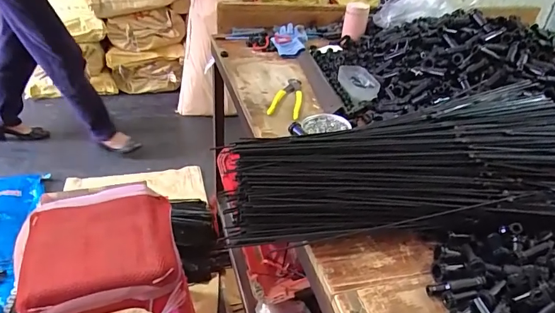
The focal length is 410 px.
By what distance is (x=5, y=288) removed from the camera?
125.2 centimetres

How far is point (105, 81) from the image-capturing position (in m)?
2.176

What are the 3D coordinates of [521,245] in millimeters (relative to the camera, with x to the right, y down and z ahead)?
(291, 106, 492)

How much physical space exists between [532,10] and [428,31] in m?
0.563

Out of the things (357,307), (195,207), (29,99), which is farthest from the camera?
(29,99)

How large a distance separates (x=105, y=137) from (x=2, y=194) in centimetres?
42.9

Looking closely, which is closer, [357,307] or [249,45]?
[357,307]

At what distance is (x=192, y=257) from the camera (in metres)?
1.348

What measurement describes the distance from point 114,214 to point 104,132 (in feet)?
3.173

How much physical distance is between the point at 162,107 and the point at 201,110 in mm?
360

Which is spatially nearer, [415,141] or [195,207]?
[415,141]

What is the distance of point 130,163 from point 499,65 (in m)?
1.429

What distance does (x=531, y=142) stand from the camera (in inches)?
22.36

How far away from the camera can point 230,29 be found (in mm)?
1113

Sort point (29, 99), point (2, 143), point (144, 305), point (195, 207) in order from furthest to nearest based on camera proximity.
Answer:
point (29, 99), point (2, 143), point (195, 207), point (144, 305)

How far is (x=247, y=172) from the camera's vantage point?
520 mm

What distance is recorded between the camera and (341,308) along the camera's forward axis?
45.7 cm

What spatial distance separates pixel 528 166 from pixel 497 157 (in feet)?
0.138

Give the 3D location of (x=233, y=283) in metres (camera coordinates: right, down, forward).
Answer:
(-0.144, 0.414, 1.370)

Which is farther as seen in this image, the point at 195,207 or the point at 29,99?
the point at 29,99

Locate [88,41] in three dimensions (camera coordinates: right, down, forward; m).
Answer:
(-0.926, -0.561, 2.036)

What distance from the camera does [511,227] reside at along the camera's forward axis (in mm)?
502

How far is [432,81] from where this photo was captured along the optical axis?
822 mm
